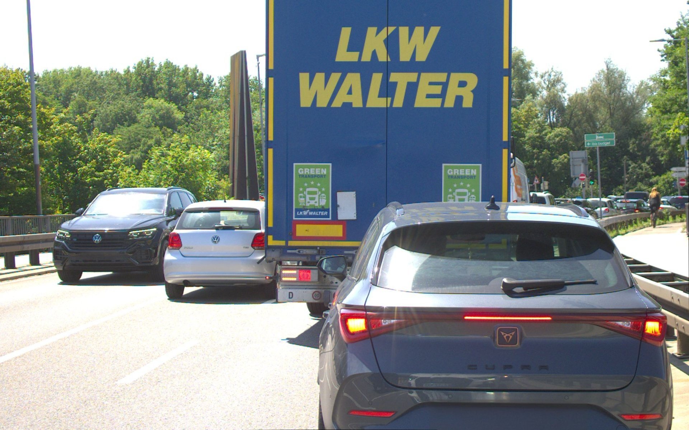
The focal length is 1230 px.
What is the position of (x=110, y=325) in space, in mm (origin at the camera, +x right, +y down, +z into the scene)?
(-2691, 1325, 14257)

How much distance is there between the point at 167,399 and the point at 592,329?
14.8 ft

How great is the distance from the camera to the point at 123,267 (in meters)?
21.6

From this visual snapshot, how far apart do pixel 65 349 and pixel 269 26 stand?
12.6ft

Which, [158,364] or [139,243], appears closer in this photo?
[158,364]

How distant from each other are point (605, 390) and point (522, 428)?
0.39 m

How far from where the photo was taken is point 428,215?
20.8ft

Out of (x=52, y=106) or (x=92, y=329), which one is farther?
(x=52, y=106)

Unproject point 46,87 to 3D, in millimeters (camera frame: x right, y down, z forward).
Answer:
(-9609, -3974, 39897)

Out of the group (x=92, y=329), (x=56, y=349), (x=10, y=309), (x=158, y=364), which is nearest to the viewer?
(x=158, y=364)

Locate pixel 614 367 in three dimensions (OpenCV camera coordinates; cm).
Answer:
(117, 67, 530)

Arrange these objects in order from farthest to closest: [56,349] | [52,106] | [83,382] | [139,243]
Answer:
[52,106]
[139,243]
[56,349]
[83,382]

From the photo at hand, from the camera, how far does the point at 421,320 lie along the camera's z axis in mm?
5348

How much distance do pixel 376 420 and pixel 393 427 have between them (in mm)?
81

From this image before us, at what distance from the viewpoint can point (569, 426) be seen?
5261 millimetres

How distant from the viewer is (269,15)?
12813mm

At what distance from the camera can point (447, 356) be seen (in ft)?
17.7

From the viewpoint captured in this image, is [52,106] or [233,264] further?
[52,106]

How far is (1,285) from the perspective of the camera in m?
20.8

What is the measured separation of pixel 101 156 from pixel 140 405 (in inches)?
1589

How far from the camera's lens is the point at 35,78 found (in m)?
36.8

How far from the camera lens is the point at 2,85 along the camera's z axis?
36.3m

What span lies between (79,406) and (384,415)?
408 centimetres
